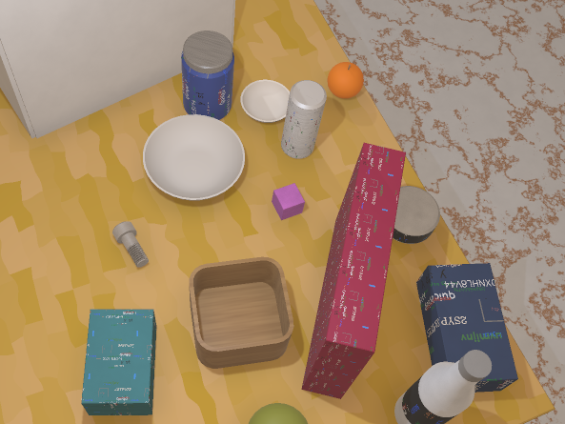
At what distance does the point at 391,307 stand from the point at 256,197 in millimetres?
259

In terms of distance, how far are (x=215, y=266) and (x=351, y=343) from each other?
245 mm

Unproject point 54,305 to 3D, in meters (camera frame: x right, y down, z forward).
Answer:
(-0.313, 0.128, 0.942)

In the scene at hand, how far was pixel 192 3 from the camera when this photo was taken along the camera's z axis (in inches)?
41.08

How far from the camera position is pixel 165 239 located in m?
1.008

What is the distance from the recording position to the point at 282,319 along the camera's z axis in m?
0.939

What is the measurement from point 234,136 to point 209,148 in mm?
49

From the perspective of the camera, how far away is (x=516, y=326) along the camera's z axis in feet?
5.639

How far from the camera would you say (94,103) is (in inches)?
42.77

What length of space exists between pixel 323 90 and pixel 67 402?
1.810 feet

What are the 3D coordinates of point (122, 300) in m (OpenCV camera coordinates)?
(-0.223, 0.123, 0.956)

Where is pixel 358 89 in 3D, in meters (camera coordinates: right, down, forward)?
(0.124, -0.200, 1.137)

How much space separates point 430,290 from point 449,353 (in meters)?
0.095

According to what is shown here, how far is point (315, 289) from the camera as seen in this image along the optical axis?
0.994 m

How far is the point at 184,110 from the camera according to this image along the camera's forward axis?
1123mm

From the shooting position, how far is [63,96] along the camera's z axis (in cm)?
103.1

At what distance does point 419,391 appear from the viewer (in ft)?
2.672
